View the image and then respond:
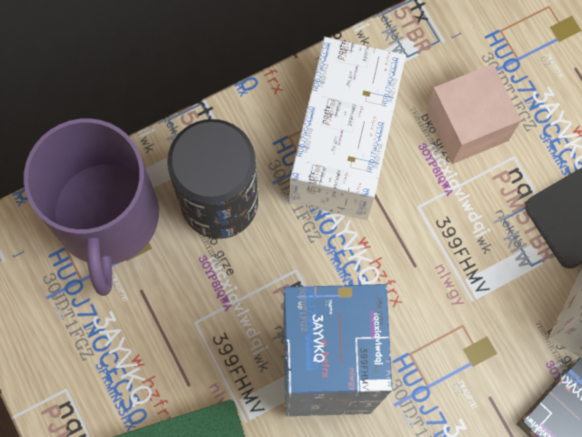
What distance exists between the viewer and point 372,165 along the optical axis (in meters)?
0.892

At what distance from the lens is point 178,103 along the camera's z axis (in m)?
1.680

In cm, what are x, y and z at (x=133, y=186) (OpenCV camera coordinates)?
(-13.4, -2.7, 96.0)

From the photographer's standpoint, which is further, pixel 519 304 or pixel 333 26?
pixel 333 26

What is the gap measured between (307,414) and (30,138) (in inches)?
30.32

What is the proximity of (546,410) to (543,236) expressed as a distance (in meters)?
0.148

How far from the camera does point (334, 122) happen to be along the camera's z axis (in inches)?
35.45

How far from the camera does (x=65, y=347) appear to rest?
93.0cm

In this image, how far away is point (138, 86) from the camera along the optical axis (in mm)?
1549

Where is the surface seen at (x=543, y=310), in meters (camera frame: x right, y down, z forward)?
(0.209, 0.077, 0.941)

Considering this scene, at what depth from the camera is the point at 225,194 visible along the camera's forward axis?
2.746 ft

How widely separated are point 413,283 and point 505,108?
16.2cm

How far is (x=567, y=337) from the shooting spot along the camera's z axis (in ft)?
2.934

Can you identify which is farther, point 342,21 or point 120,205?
point 342,21

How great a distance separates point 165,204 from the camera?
0.961m

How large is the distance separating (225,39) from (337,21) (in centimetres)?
22.4

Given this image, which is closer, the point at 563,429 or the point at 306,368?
the point at 306,368
